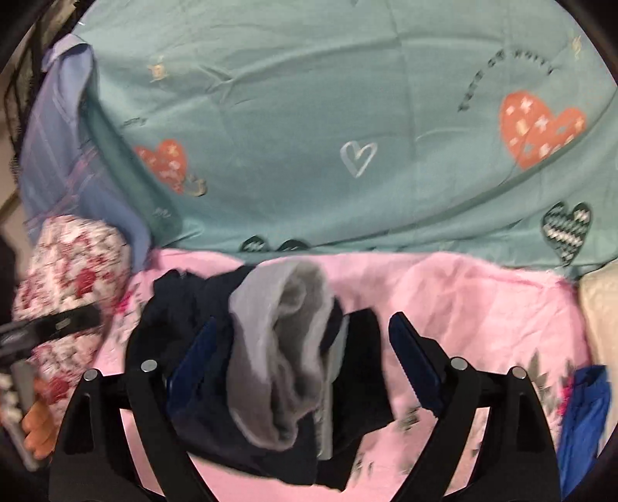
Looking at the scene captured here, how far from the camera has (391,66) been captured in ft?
0.610

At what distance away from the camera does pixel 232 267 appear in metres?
0.402

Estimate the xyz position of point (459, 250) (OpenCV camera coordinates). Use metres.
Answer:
(0.228, -0.003, 0.300)

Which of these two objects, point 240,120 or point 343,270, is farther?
point 343,270

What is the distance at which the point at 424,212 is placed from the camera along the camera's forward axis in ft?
0.953

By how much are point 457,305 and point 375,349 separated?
7.06 inches

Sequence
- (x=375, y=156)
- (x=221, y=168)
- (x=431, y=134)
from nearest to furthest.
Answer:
(x=431, y=134), (x=375, y=156), (x=221, y=168)

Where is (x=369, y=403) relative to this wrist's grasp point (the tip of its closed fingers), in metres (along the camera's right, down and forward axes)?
(0.048, 0.081, 0.024)

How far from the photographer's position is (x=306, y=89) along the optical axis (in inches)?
9.00

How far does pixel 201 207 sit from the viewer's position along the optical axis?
44.8 cm

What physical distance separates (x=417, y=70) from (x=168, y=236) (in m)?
0.579

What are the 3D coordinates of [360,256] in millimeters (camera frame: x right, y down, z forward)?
(80, 7, 348)

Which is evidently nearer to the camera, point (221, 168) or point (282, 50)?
point (282, 50)

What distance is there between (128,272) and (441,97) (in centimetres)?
68.6

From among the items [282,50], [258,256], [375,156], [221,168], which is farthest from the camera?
[258,256]

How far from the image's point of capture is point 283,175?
325 millimetres

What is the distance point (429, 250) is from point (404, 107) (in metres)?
0.202

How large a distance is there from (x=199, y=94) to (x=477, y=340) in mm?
503

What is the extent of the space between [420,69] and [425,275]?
26.8 centimetres

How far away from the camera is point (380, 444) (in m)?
0.203

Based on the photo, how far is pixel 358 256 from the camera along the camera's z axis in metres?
0.349

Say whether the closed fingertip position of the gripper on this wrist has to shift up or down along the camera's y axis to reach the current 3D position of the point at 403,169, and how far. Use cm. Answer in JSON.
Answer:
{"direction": "up", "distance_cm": 13.9}

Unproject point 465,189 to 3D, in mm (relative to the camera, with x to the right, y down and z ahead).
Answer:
(199, -79, 243)

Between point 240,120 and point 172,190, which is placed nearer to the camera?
point 240,120

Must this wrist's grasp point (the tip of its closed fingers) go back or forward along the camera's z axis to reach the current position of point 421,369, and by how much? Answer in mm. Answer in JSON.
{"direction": "back", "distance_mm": 55}

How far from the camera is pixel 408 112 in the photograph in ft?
0.716

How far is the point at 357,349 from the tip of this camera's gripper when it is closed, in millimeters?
86
